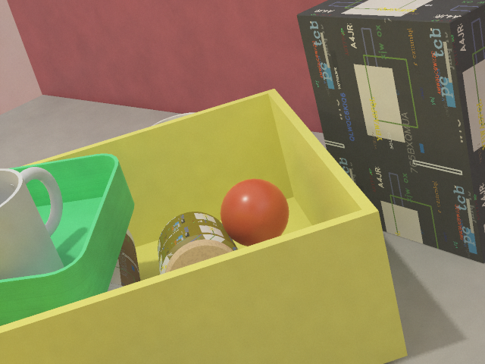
Find the distance between the mug at <26, 225> and the camera. Measure in centimetres.
Answer: That's 59.0 cm.
Find the distance between the ball at <254, 211> and the camera. Measure in centimetres.
Answer: That's 63.3 cm.
Find the distance between point <335, 256> and the camera. Measure in centimetres.
Answer: That's 53.1 cm.
Find the distance between point <258, 214> and the camera. Measure in centimetres.
Answer: That's 63.3 cm.
